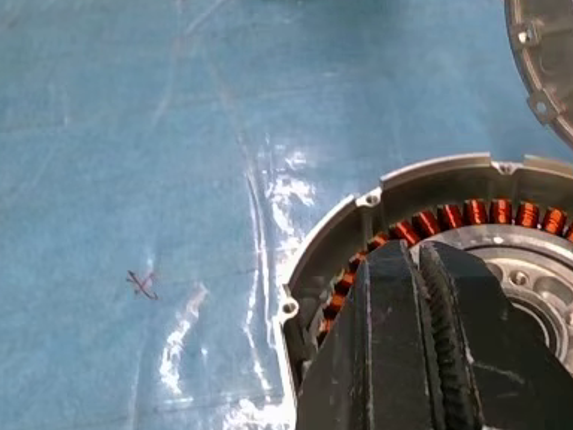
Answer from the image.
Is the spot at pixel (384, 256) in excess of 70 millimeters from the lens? yes
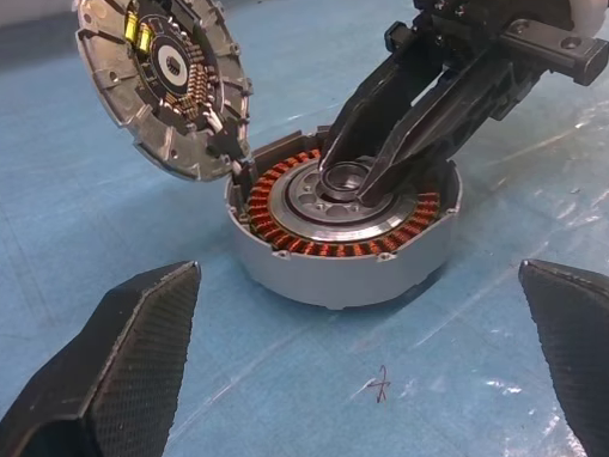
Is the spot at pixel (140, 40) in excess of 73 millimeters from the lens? yes
